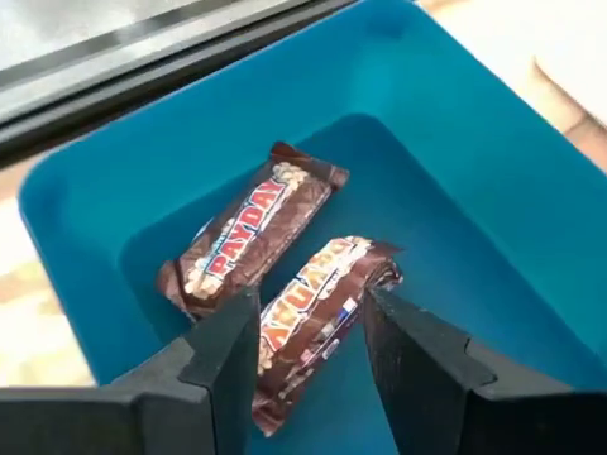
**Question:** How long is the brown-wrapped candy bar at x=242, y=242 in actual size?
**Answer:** The overall length of the brown-wrapped candy bar at x=242, y=242 works out to 0.097m.

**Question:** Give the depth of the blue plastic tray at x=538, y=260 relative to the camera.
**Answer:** Seen from the camera, the blue plastic tray at x=538, y=260 lies at a depth of 0.188m.

